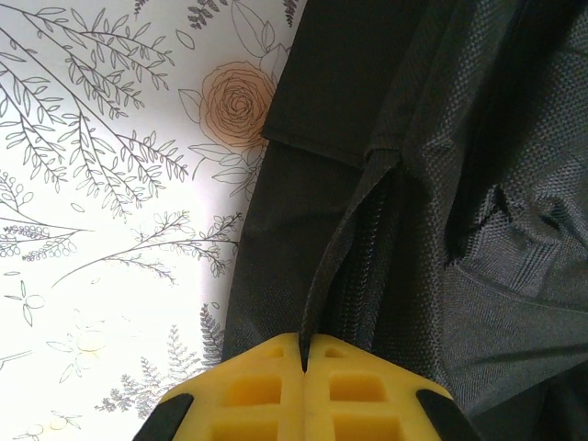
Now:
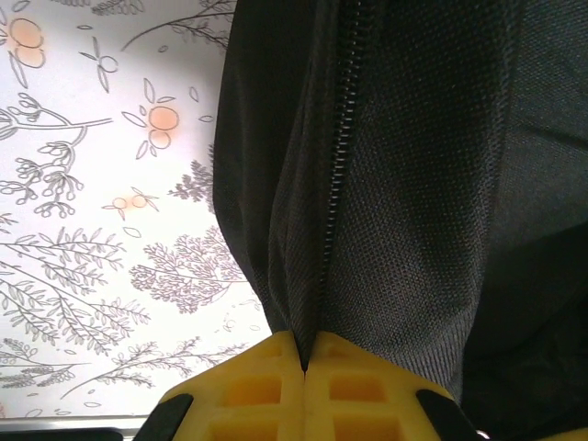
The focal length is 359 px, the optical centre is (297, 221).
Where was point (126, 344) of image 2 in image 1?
out of view
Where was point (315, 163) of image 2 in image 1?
moved
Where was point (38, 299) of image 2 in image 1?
out of view
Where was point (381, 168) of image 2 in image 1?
moved
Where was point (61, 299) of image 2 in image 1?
out of view
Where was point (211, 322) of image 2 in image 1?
out of view
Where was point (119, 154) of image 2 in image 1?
[40, 382]
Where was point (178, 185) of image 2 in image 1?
[105, 399]
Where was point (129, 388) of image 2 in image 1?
out of view
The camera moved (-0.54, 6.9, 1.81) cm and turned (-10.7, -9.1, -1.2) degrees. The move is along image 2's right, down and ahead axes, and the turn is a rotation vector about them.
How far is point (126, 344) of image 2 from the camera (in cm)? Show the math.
Same point in image 1: out of view, so can't triangulate
Depth: about 21.1 cm
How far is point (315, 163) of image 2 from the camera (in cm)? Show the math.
Same point in image 1: it moved, so can't triangulate
Depth: about 7.6 cm
